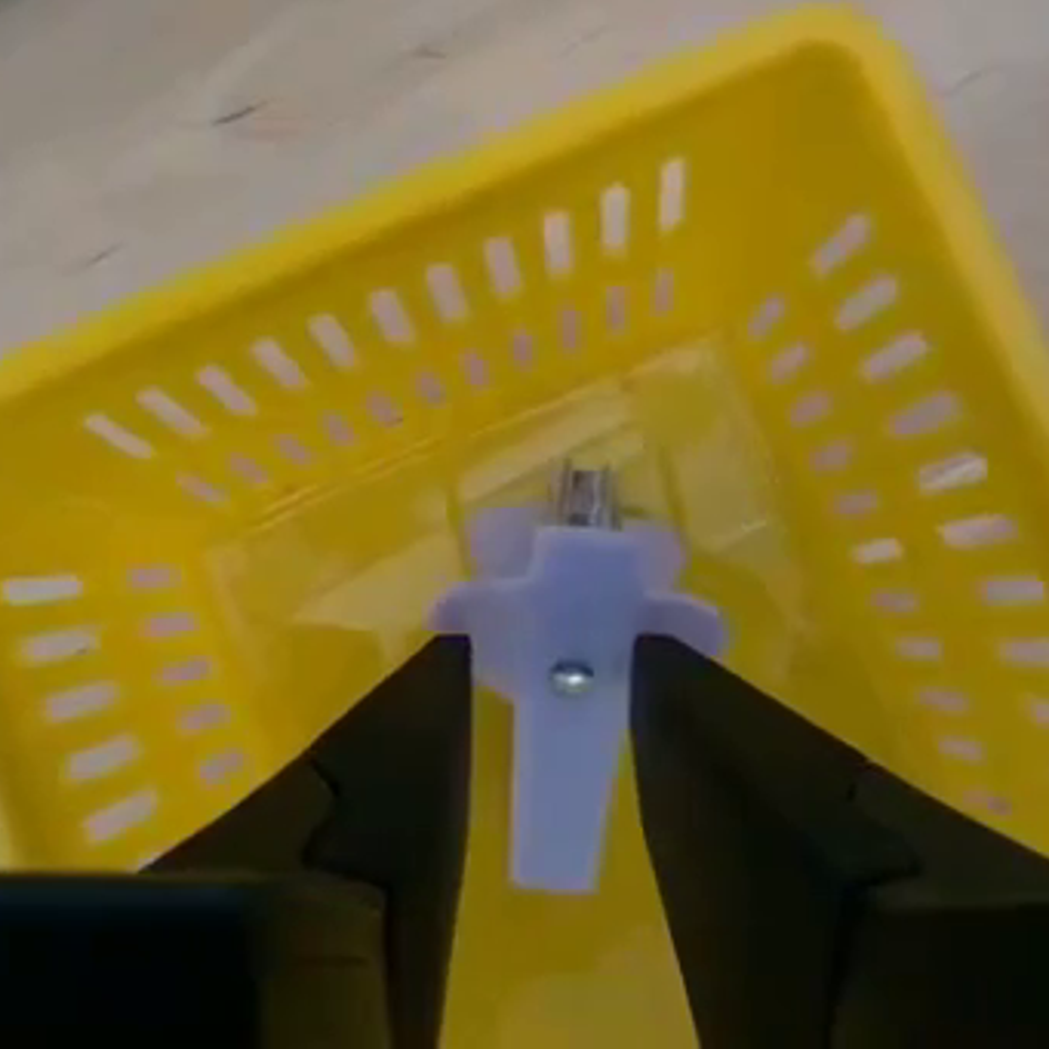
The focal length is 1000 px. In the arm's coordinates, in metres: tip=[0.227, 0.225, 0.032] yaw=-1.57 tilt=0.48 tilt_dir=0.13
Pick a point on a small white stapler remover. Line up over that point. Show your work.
Small white stapler remover: at (564, 681)
Spot straight below the gripper: (546, 676)
Offset right in the picture ~ 0.002 m
Offset up in the picture ~ -0.001 m
Picture right, in the arm's axes = (cos(yaw), sin(yaw)) = (cos(-1.57), sin(-1.57)) = (0.001, -1.000)
Picture up, in the arm's axes = (-sin(yaw), cos(yaw)) = (1.000, 0.001)
Move = offset right * picture right + offset up * picture up = 0.002 * (0.001, -1.000) + (-0.001) * (1.000, 0.001) = (-0.001, -0.002) m
New position = tip + move = (0.227, 0.225) + (-0.001, -0.002) = (0.226, 0.223) m
Length of the move = sqrt((-0.001)**2 + (-0.002)**2) = 0.002 m
Lined up before moving (within 0.02 m)? 0.002 < 0.02, so yes
